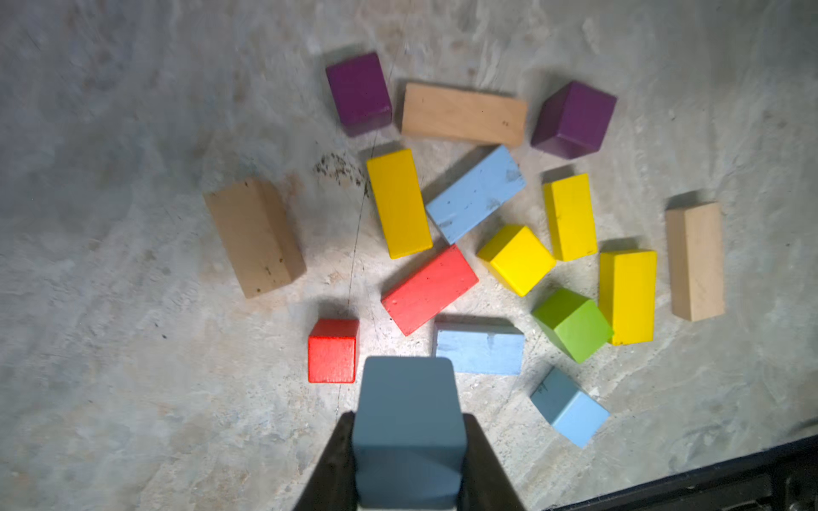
If the red cube @ [333, 336] is to end up where the matte light-blue painted cube @ [492, 182] is now, must it go right or left in the camera view?

right

If you spun the picture half a turn, which of the matte light-blue painted cube @ [492, 182] or the red cube @ [333, 336] would sit lower in the frame?

the matte light-blue painted cube

When the matte light-blue painted cube @ [492, 182] and the red cube @ [333, 336] are slid together sideways, which edge of the red cube @ [333, 336] makes contact, right or left?

right

